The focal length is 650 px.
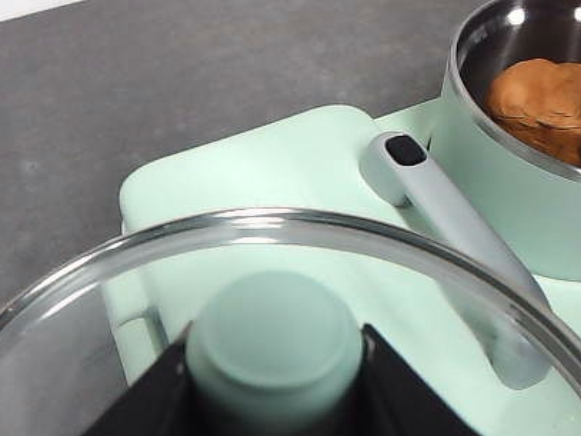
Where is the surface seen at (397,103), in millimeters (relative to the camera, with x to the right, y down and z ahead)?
(89, -95, 537)

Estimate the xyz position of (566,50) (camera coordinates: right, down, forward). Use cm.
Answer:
(16.5, -10.0, 39.0)

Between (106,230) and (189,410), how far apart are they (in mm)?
379

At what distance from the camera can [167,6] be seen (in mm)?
622

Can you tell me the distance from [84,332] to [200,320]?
69 millimetres

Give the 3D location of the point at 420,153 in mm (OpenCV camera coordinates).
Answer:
(67, -33, 334)

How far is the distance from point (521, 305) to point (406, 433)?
93 mm

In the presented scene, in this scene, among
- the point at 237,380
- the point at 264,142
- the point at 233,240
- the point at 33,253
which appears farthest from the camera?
the point at 33,253

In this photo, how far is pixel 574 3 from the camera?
38.3 cm

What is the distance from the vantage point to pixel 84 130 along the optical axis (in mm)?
520

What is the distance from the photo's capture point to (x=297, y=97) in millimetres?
540

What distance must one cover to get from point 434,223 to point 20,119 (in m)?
0.371

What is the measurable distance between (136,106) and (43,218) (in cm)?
12.7

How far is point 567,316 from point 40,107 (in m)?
0.426

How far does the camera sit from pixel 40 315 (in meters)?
0.162

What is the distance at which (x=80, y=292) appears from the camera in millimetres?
167

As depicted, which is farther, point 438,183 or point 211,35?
point 211,35

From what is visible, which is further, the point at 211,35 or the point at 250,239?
the point at 211,35

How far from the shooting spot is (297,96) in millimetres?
542

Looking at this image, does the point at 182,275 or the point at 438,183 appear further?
the point at 438,183

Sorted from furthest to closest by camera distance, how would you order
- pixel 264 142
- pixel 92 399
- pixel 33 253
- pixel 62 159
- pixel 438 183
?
pixel 62 159
pixel 33 253
pixel 264 142
pixel 438 183
pixel 92 399

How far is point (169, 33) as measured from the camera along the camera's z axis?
596 mm

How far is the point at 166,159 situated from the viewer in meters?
0.385
